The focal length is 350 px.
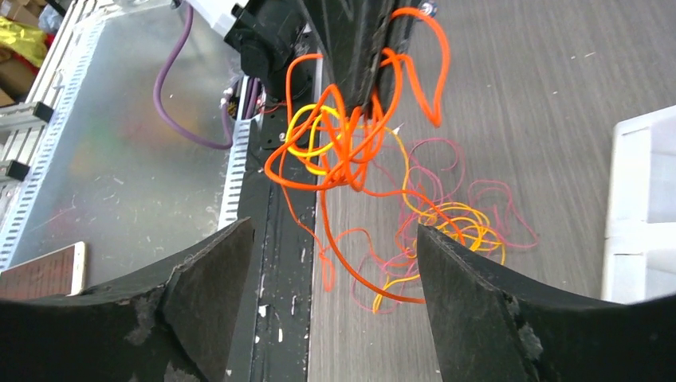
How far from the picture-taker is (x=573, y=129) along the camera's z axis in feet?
1.24

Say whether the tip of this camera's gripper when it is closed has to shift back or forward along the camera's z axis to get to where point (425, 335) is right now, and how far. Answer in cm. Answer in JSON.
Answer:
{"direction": "forward", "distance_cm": 18.6}

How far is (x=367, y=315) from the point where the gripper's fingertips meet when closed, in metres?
0.24

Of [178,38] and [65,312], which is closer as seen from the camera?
[65,312]

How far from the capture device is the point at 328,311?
1.202ft

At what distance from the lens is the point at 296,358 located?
1.165ft

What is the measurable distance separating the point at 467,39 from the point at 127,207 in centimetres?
52.5

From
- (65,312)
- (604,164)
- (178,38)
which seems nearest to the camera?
(65,312)

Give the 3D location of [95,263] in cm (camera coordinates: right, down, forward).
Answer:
(-33.1, 9.7, 46.1)

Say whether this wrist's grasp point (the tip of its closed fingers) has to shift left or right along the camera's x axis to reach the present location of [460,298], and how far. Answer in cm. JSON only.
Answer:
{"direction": "right", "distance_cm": 3.7}

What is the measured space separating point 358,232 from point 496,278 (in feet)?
1.01

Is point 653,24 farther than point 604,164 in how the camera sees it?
Yes

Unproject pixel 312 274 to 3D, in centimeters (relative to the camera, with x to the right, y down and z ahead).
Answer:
(-3.0, 9.2, 38.7)

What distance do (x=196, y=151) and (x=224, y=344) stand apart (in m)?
0.43

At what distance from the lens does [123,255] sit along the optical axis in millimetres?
456

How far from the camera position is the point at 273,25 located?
36.8 cm

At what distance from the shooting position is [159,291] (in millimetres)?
76

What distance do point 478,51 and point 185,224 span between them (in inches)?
17.56

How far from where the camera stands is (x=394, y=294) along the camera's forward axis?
35.7 cm

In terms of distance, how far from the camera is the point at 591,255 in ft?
1.07

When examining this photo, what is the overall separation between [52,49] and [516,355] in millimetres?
943

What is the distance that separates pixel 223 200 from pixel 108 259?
17.9 centimetres

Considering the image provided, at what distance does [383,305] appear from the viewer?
13.98 inches

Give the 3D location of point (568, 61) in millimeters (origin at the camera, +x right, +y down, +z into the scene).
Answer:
(275, -157, 411)

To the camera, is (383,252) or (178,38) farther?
(178,38)

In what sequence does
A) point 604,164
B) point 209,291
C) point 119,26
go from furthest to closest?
point 119,26, point 604,164, point 209,291

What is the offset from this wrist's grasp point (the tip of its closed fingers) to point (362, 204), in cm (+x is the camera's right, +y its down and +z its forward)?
(2.9, -0.3, 25.5)
